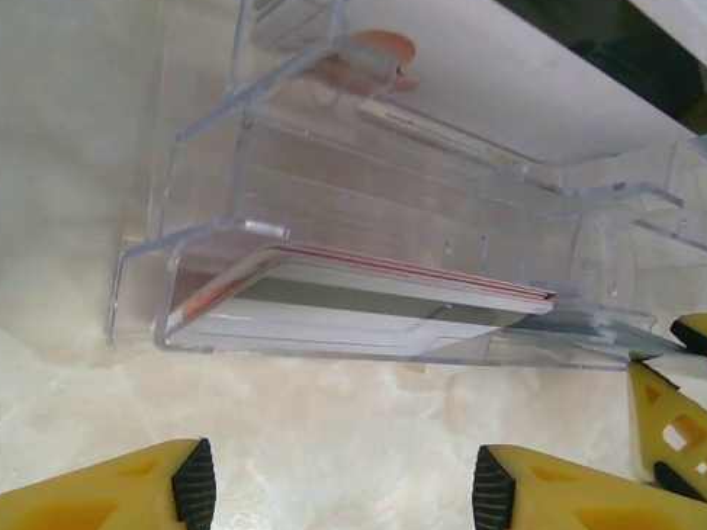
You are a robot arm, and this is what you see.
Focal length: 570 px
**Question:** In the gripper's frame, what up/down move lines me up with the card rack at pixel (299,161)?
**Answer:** Up: 0.027m

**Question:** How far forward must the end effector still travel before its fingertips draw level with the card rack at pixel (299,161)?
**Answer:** 0.088m

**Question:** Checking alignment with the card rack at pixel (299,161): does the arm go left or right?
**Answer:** Left

